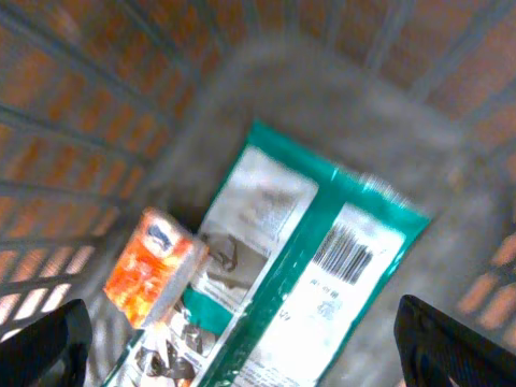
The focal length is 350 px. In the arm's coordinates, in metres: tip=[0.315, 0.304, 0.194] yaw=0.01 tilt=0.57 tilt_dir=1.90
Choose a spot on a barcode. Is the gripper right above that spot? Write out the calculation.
Barcode: pixel (343, 256)
Where the gripper would land: (287, 259)
Error right in the image ≈ 0.040 m
Error up in the image ≈ 0.003 m
Image right, in the arm's axes = (cos(yaw), sin(yaw)) = (cos(0.01), sin(0.01)) = (1.000, 0.010)
Image up, in the arm's axes = (-sin(yaw), cos(yaw)) = (-0.010, 1.000)
Move = error right × image right + error up × image up = 0.040 × (1.000, 0.010) + 0.003 × (-0.010, 1.000) = (0.040, 0.003) m
Goal = tip + move = (0.315, 0.304) + (0.040, 0.003) = (0.355, 0.307) m
Length of the move = √(0.040² + 0.003²) = 0.040 m
Lined up (within 0.02 m)? 0.040 ≥ 0.02, so no
